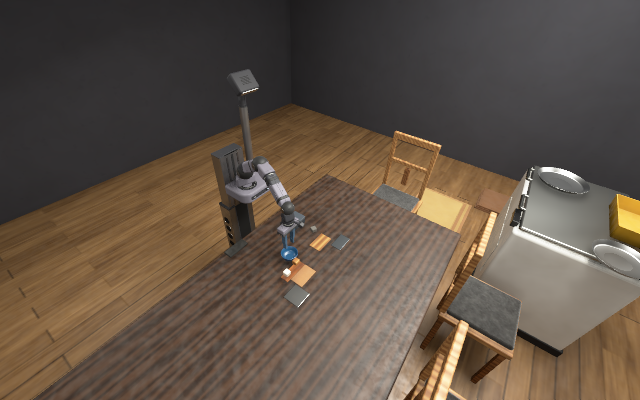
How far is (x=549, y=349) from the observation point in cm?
203.8

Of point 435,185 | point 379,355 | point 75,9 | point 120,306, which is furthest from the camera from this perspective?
point 435,185

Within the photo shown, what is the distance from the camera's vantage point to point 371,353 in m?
1.268

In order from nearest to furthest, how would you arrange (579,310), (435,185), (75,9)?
(579,310), (75,9), (435,185)

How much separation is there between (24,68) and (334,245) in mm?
3127

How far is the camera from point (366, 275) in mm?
1590

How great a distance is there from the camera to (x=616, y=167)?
314.0 centimetres

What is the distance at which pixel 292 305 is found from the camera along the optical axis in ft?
4.680

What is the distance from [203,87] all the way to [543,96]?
14.030 feet

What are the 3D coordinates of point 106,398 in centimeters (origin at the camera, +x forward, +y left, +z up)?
(108.9, 83.6, -77.8)

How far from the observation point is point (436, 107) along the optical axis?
3.955 meters

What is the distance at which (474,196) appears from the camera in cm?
349.0

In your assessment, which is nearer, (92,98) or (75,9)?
(75,9)

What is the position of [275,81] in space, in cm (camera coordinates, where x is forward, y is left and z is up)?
(495.6, 79.3, 211.2)

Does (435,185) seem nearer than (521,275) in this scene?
No

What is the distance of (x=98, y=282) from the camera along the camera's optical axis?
2316 millimetres

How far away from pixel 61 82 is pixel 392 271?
3459 millimetres

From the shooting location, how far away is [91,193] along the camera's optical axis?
3.164 meters

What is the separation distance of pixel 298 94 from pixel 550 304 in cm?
480.2

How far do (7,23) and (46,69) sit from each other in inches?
14.85

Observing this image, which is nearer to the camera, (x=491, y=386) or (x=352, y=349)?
(x=352, y=349)

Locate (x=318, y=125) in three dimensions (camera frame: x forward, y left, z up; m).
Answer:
(4.822, 0.026, 1.292)

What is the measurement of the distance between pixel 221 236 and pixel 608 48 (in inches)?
167.19
